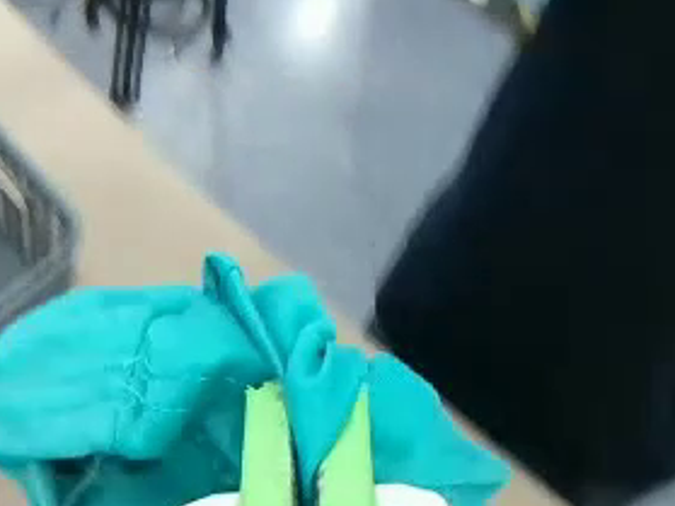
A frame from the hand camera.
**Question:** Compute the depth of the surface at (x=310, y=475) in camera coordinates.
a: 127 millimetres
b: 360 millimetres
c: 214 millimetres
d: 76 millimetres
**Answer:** a

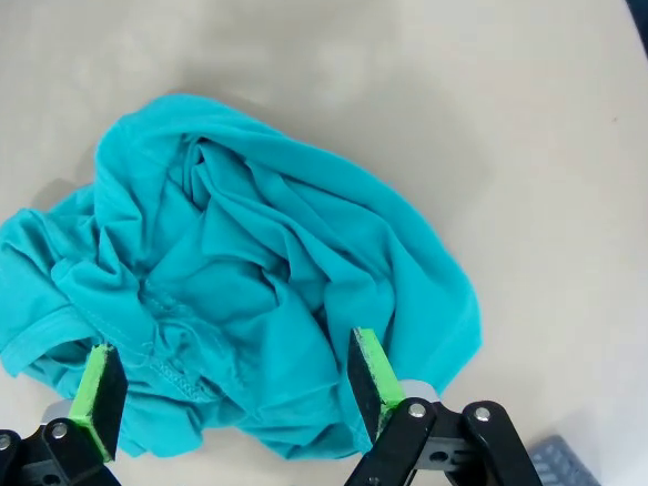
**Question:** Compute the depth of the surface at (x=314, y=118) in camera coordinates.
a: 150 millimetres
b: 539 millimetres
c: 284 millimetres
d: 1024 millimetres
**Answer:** a

